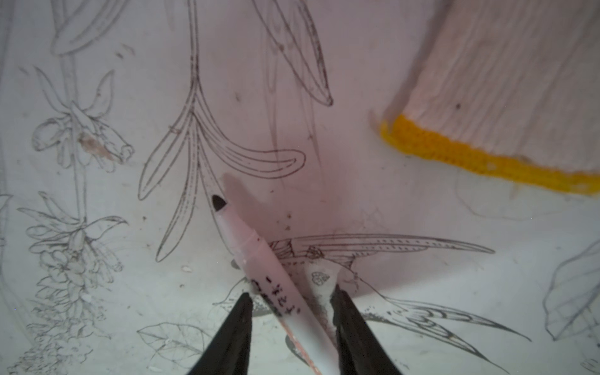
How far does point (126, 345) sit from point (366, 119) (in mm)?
165

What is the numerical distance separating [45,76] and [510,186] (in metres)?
0.170

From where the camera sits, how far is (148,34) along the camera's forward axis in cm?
6.7

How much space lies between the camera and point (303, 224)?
0.089 m

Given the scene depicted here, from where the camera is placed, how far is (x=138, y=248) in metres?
0.096

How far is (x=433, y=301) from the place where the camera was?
0.100m

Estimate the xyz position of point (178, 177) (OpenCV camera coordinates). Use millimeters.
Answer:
(-48, -4, 83)

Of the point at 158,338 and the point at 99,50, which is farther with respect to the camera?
the point at 158,338

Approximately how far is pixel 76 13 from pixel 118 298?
4.53 inches

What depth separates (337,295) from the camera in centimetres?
9.1

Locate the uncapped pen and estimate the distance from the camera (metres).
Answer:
(257,255), 0.085 metres

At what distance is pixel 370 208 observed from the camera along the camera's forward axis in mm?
85

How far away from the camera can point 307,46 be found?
6.7 centimetres

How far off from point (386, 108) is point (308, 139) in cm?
2.8

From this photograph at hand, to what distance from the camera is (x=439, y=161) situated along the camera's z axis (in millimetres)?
78

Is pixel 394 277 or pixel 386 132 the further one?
pixel 394 277

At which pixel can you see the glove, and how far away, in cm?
(505, 96), 6.6 cm

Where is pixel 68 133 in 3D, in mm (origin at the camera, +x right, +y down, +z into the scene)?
(-89, -20, 78)

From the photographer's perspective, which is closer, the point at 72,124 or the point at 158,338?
the point at 72,124
